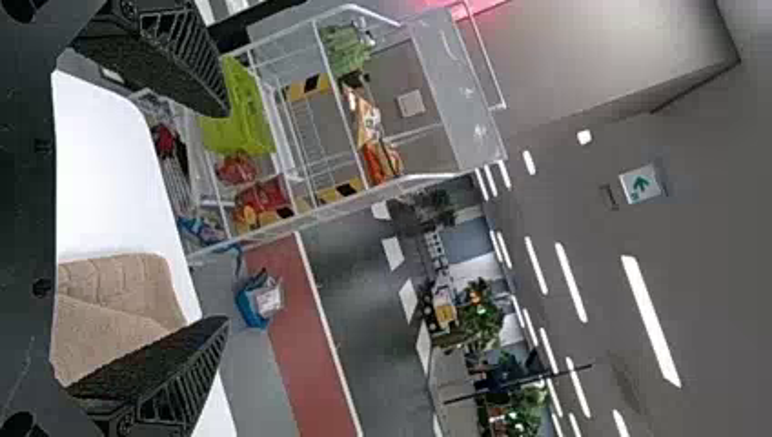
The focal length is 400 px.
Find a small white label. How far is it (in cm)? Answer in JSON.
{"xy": [639, 181], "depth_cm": 280.9}
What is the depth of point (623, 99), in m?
2.021
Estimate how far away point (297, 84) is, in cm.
222.8
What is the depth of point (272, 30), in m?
2.067
